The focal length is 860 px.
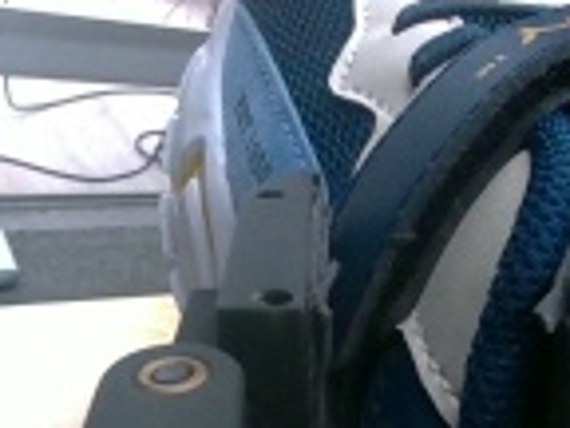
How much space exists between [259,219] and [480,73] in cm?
3.0

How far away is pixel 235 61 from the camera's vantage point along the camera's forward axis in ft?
0.534

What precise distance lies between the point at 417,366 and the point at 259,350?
19 mm

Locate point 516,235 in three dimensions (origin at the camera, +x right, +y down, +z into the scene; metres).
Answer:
(0.024, 0.002, 0.088)

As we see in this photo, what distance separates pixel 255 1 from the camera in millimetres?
171

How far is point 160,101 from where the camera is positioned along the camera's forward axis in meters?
2.584

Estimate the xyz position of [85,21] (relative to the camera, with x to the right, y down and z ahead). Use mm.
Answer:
(-407, -394, 1826)

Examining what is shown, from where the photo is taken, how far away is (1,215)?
1826mm

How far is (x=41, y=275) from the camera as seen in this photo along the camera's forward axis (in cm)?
168.2

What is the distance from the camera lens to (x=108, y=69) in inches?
75.05

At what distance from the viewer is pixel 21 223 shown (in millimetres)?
1819

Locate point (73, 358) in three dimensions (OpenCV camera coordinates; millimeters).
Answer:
(-124, 86, 517)

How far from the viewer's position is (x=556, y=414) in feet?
0.272

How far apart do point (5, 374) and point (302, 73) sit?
0.387 meters

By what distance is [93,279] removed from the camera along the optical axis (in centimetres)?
172.4

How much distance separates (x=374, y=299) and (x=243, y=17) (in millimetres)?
93
